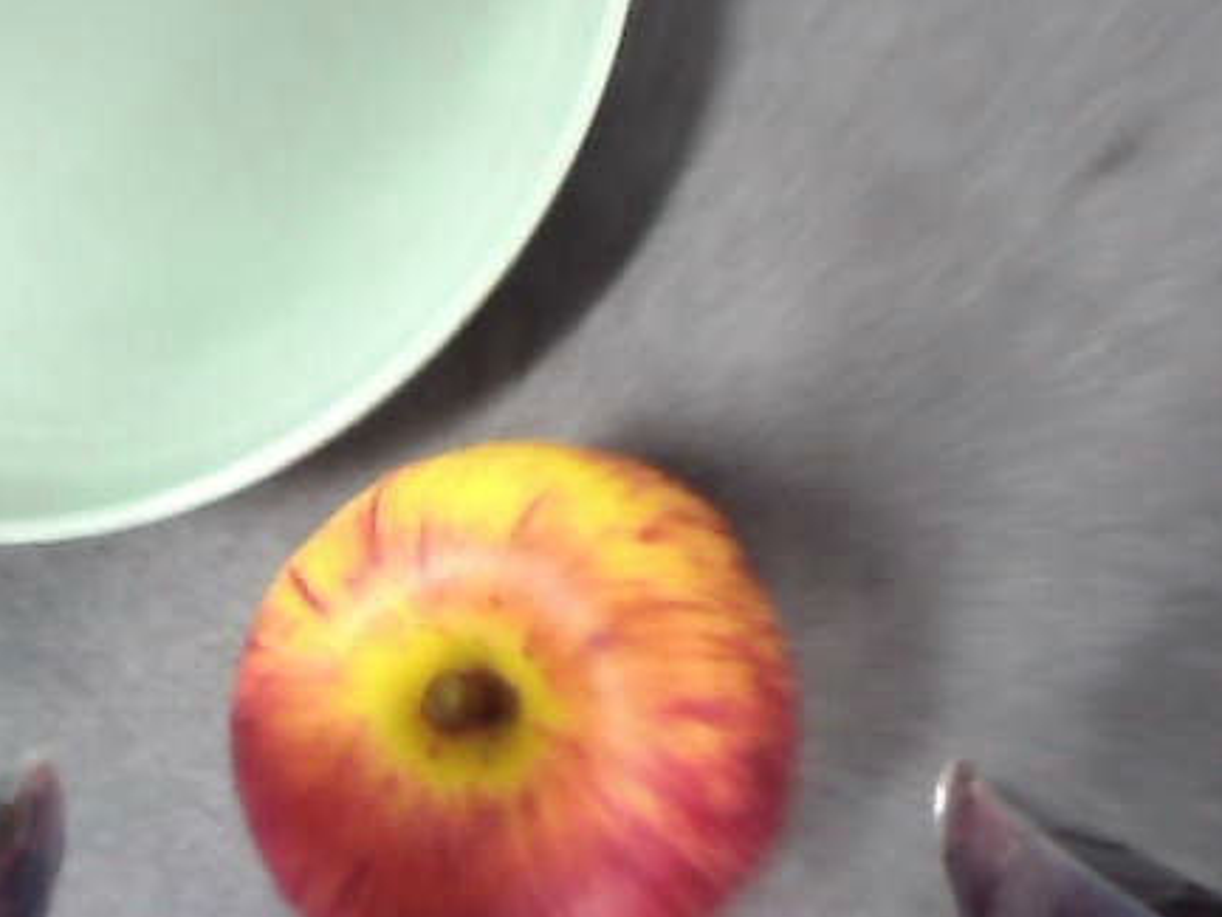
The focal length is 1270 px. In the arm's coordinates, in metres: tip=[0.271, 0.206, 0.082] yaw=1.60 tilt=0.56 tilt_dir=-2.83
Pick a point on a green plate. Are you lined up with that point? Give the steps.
Green plate: at (97, 162)
Going straight down, the gripper lands at: (519, 795)
Offset right in the picture ~ -0.089 m
Offset up in the picture ~ 0.111 m
Picture right, in the arm's axes = (cos(yaw), sin(yaw)) = (cos(1.60), sin(1.60)) = (-0.029, 1.000)
Picture up, in the arm's axes = (-sin(yaw), cos(yaw)) = (-1.000, -0.029)
Move = offset right * picture right + offset up * picture up = -0.089 * (-0.029, 1.000) + 0.111 * (-1.000, -0.029) = (-0.108, -0.092) m
New position = tip + move = (0.271, 0.206) + (-0.108, -0.092) = (0.163, 0.114) m
Length of the move = sqrt((-0.108)**2 + (-0.092)**2) = 0.142 m
Lined up (within 0.02 m)? 0.142 >= 0.02, so no
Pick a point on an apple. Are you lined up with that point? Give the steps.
Apple: at (517, 720)
Going straight down, the gripper lands at: (519, 795)
Offset right in the picture ~ -0.001 m
Offset up in the picture ~ 0.008 m
Picture right, in the arm's axes = (cos(yaw), sin(yaw)) = (cos(1.60), sin(1.60)) = (-0.029, 1.000)
Picture up, in the arm's axes = (-sin(yaw), cos(yaw)) = (-1.000, -0.029)
Move = offset right * picture right + offset up * picture up = -0.001 * (-0.029, 1.000) + 0.008 * (-1.000, -0.029) = (-0.008, -0.001) m
New position = tip + move = (0.271, 0.206) + (-0.008, -0.001) = (0.263, 0.205) m
Length of the move = sqrt((-0.008)**2 + (-0.001)**2) = 0.008 m
Lined up (within 0.02 m)? 0.008 < 0.02, so yes
